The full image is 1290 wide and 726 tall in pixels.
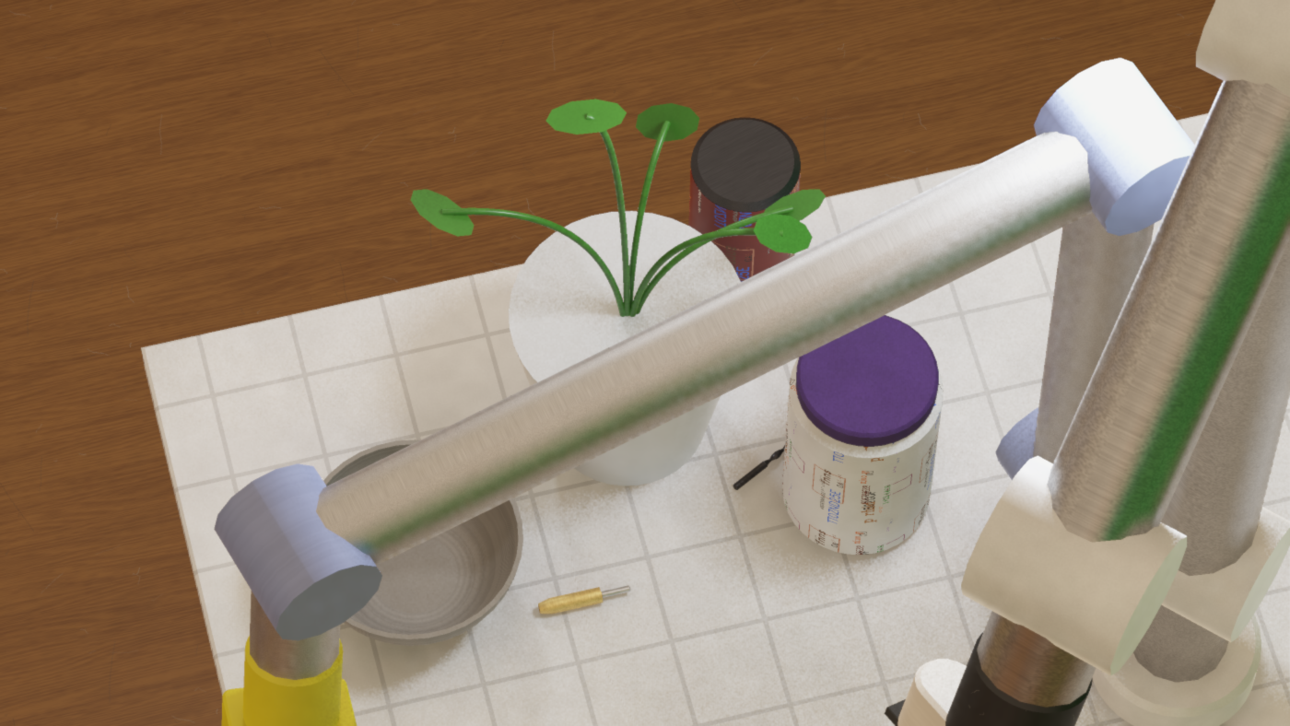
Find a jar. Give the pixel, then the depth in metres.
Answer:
[862, 438], 2.738 metres

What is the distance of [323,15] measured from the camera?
4.080m

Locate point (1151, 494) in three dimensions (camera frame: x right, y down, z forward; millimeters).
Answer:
(239, 62, 2253)

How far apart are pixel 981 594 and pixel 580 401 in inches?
9.80

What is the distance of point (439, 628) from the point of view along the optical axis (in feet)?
9.283

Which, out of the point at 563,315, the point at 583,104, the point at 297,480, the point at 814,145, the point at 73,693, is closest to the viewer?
the point at 297,480

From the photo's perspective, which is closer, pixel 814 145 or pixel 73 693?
pixel 73 693

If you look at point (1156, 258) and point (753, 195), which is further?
point (753, 195)

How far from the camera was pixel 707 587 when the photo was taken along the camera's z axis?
285.7 cm

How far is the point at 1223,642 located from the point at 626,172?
1329 mm

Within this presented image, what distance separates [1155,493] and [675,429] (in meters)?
0.598

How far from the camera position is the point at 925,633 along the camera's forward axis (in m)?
2.843

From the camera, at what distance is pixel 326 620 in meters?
2.434

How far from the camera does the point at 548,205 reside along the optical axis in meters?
3.990

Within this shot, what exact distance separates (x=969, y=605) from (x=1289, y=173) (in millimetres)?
703

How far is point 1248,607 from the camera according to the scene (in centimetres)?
268.8

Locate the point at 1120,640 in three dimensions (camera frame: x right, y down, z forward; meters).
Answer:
(0.225, 0.131, 2.255)

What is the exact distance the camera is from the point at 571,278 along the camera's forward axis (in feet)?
9.230
